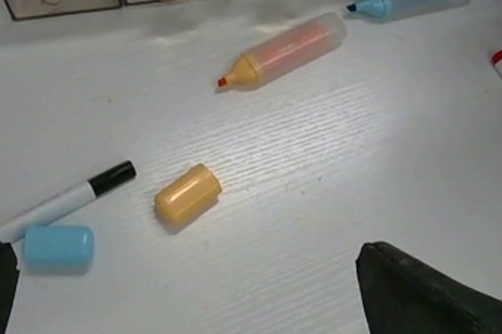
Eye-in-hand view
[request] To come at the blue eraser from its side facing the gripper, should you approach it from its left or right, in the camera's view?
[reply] right
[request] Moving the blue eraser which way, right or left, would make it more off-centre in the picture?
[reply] left
